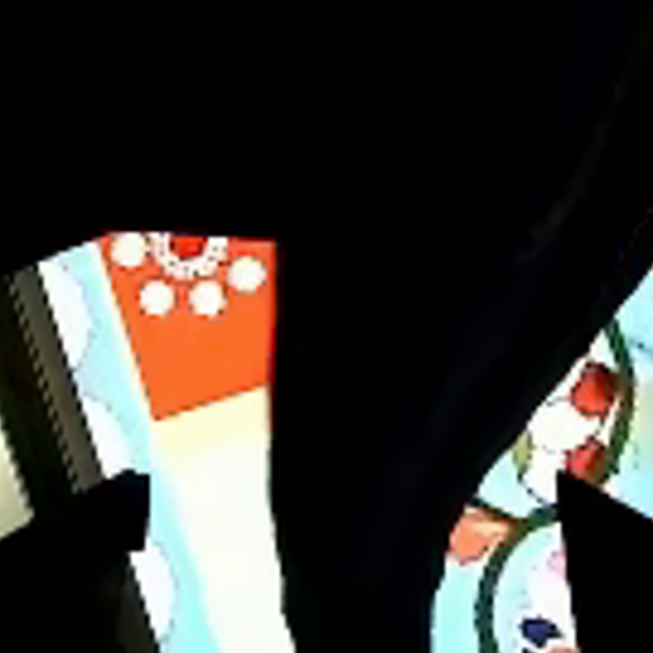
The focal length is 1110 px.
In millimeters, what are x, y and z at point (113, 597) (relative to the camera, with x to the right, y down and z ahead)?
(-35, 44, 180)

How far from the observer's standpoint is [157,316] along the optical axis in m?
0.475

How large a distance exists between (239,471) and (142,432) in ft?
0.147

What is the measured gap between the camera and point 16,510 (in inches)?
18.32

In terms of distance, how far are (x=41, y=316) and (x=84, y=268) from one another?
2.8cm

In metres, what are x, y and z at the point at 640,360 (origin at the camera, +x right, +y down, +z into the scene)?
(0.134, 0.014, 0.474)

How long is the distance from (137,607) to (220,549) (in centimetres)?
4.3

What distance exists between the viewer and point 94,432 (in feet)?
1.555

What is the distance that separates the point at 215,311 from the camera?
0.475 metres

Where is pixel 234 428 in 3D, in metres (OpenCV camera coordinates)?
(-0.039, 0.044, 0.474)

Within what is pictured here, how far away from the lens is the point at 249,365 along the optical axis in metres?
0.474

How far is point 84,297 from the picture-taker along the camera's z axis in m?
0.475

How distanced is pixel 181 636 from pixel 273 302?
148 mm

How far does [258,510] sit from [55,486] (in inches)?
3.42

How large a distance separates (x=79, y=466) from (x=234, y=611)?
0.298 feet

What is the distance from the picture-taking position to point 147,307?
1.557 feet

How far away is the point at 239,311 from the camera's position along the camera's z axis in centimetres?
47.5

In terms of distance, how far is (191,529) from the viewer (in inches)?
18.65
